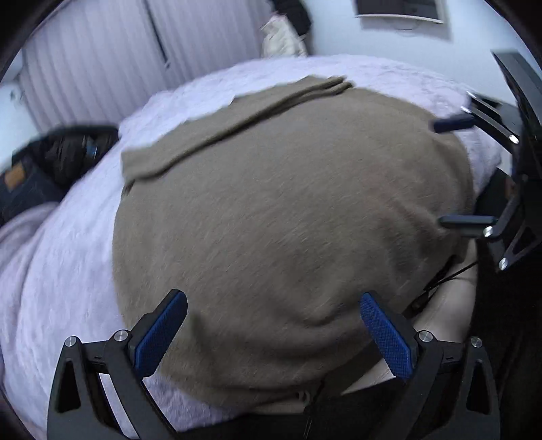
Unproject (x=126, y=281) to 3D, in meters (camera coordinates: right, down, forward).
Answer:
(-0.113, 0.039, 0.130)

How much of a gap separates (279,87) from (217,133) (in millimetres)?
255

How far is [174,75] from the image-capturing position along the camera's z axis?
1321mm

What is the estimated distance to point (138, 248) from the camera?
14.9 cm

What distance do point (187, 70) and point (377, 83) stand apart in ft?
5.941

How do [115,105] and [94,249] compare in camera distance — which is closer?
[94,249]

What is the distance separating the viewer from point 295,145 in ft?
0.607

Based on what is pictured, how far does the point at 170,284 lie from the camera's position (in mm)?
123

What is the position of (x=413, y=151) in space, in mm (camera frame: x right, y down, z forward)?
(127, -72, 148)

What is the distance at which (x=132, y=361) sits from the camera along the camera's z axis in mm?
52

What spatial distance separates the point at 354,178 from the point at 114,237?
0.220 m

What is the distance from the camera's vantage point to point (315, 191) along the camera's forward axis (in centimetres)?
14.0

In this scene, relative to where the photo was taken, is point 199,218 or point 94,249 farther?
point 94,249

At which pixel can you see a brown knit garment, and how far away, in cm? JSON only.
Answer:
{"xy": [288, 210], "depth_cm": 13.4}

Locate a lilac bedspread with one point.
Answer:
(74, 270)

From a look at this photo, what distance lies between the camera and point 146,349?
6.0 cm

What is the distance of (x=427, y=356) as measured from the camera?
49 millimetres

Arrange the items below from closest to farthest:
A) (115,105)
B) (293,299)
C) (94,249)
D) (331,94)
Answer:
(293,299), (94,249), (331,94), (115,105)

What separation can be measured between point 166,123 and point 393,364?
2.024ft

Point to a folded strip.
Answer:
(236, 114)
